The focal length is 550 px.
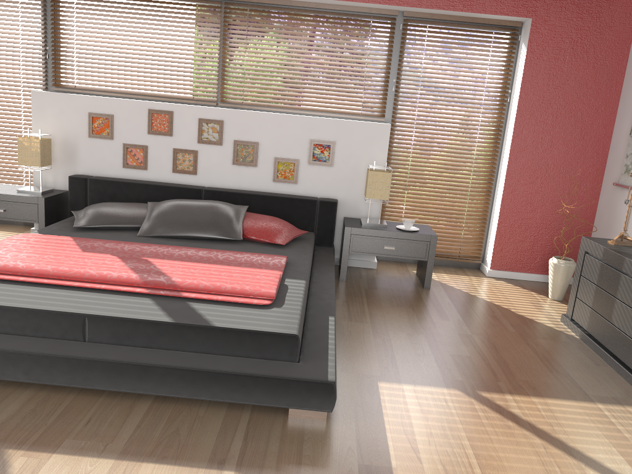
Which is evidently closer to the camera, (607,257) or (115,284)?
(115,284)

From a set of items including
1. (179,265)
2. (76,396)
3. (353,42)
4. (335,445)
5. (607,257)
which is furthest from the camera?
(353,42)

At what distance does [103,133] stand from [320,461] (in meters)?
3.43

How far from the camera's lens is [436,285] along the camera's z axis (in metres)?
4.31

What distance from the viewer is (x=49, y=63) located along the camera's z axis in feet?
15.2

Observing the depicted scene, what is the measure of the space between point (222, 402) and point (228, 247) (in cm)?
147

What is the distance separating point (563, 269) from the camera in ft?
13.5

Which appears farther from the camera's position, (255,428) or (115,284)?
(115,284)

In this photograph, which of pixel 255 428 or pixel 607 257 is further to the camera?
pixel 607 257

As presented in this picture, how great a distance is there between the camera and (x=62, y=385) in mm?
2250

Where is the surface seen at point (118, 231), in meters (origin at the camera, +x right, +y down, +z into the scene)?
(-1.37, -0.04, 3.81)

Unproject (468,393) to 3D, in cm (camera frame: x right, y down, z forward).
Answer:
(73, 75, 262)

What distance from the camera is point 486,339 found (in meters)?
3.30

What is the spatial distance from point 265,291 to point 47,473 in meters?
1.22

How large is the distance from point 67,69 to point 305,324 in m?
3.31

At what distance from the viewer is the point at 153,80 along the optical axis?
4.63m

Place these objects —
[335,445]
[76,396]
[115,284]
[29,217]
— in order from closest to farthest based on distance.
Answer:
1. [335,445]
2. [76,396]
3. [115,284]
4. [29,217]

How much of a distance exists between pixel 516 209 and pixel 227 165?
244 cm

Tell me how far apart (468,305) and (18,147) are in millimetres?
3573

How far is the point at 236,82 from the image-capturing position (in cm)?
466

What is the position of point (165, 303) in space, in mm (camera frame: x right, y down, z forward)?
(-698, 311, 2544)

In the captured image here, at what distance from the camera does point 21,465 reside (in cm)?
184

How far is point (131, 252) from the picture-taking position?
10.6 ft
